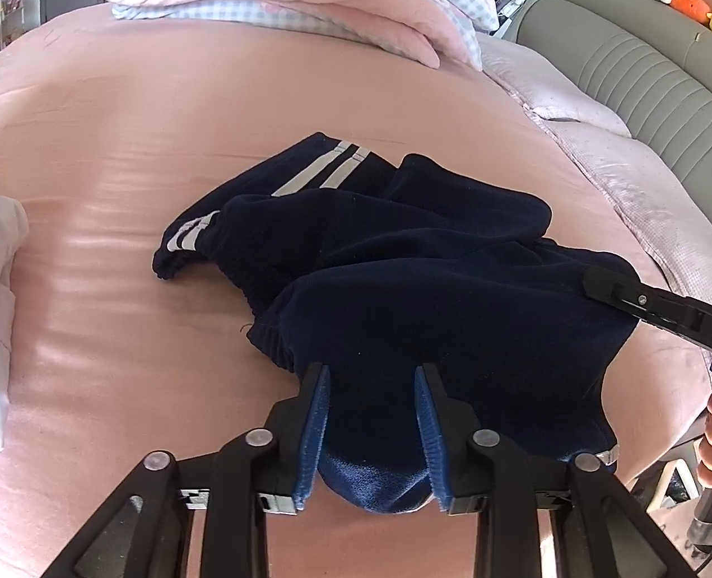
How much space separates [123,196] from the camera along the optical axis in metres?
0.244

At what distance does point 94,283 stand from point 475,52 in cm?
81.3

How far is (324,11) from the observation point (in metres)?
0.547

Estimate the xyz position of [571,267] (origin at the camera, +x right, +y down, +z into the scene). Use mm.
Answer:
(123, -12, 172)

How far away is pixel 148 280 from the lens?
20.9 cm

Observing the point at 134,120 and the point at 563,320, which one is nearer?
the point at 563,320

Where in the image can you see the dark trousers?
(409, 280)

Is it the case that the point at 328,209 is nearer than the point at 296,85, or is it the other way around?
the point at 328,209

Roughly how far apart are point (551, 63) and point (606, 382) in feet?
4.189

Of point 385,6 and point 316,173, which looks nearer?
point 316,173

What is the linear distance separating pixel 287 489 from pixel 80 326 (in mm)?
201

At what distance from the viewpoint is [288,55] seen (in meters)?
0.498

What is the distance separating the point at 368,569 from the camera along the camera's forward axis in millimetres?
141

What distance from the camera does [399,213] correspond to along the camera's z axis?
24.0 centimetres

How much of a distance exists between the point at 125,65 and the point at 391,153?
469 mm

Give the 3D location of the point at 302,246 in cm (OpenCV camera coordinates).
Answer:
(-3.2, -2.6, 20.7)

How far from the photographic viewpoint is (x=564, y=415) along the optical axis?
149mm

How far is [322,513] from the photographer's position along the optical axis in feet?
0.513
